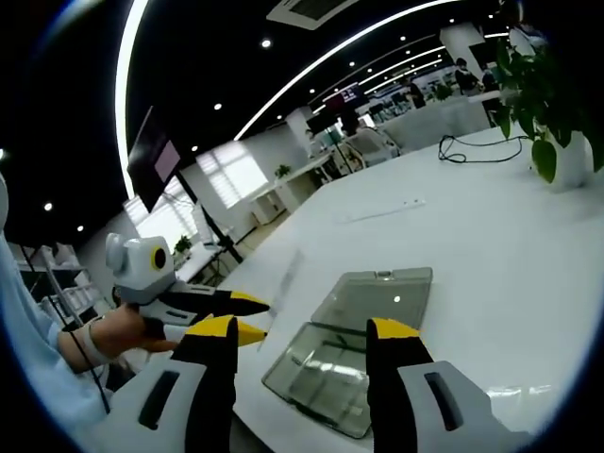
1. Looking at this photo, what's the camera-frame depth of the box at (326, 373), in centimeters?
It's 22.3 centimeters away.
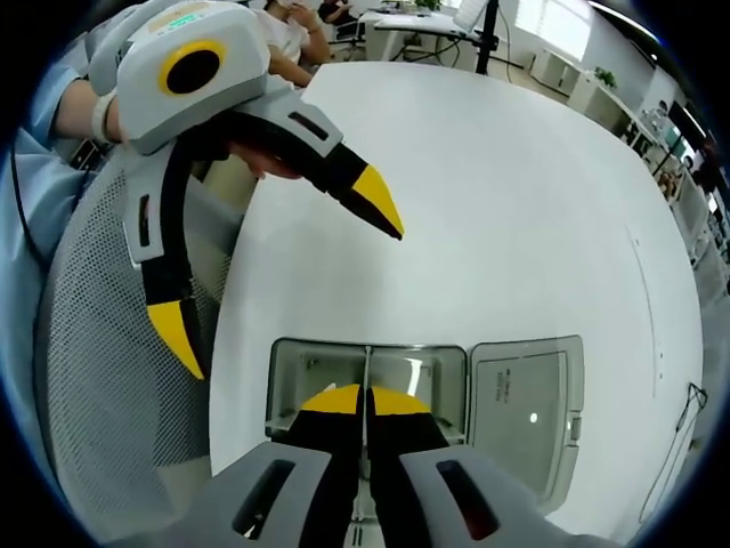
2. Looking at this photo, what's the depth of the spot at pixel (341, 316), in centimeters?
It's 18.6 centimeters away.
